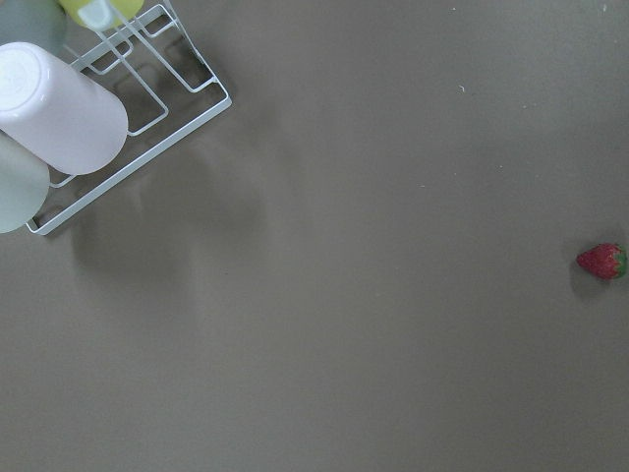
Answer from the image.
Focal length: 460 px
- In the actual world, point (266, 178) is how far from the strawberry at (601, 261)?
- It comes to 0.30m.
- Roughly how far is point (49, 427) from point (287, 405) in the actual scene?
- ~0.22m
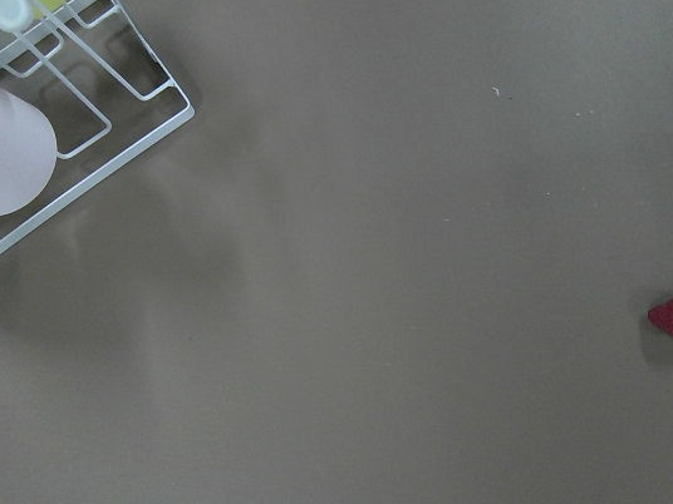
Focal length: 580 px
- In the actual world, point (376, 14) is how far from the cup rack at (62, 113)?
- It comes to 0.25m.
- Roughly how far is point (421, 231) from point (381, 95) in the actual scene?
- ~0.11m
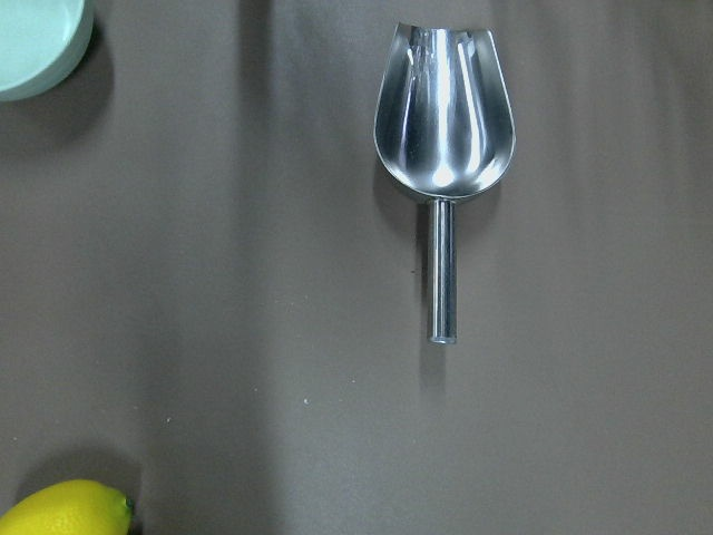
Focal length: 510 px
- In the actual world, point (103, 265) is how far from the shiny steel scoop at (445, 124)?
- It comes to 0.26m.
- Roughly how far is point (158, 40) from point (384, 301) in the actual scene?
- ~0.26m
